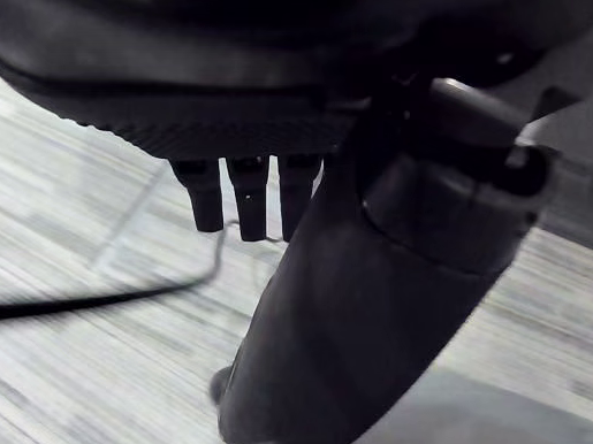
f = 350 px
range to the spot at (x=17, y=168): 70.1 centimeters.
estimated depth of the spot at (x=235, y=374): 10.3 centimeters.
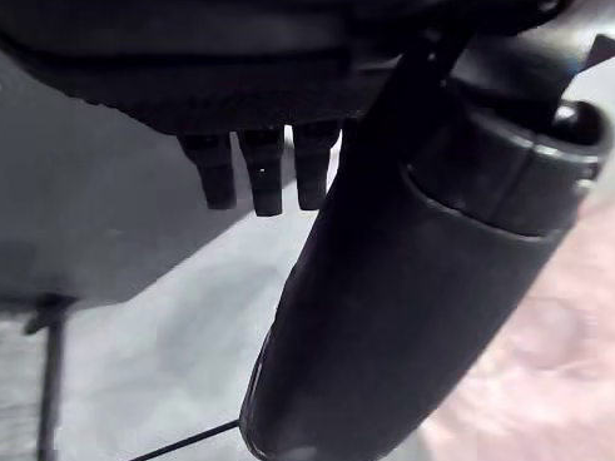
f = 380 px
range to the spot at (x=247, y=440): 10.6 centimeters.
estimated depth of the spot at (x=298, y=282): 7.7 centimeters.
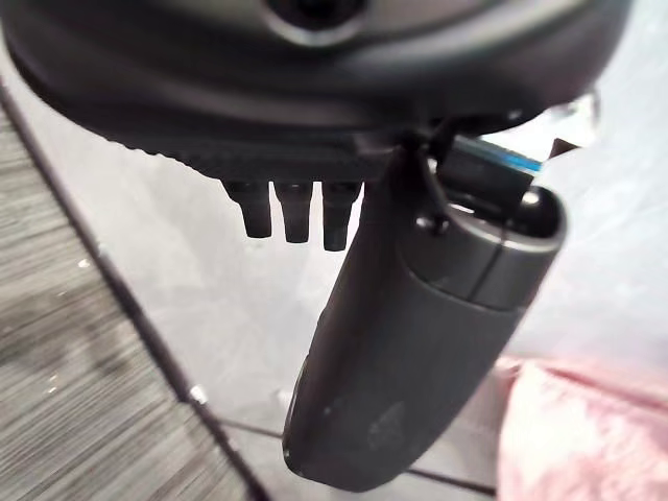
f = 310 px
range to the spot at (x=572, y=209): 17.6 centimeters.
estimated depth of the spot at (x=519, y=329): 22.1 centimeters.
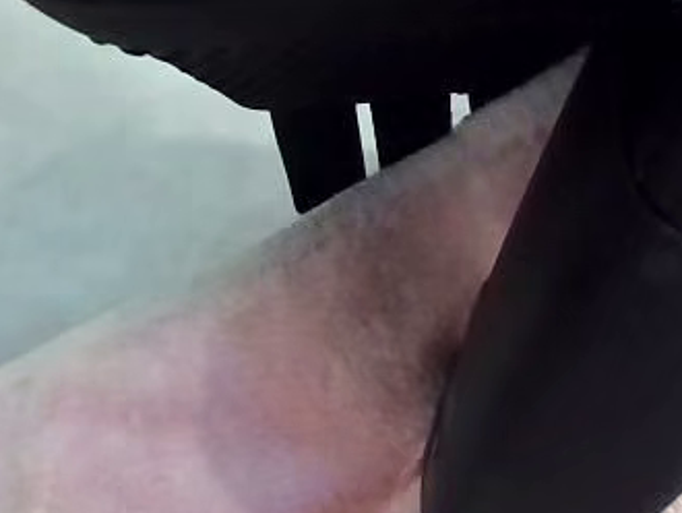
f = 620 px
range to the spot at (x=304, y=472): 10.0 centimeters.
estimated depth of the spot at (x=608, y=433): 5.9 centimeters.
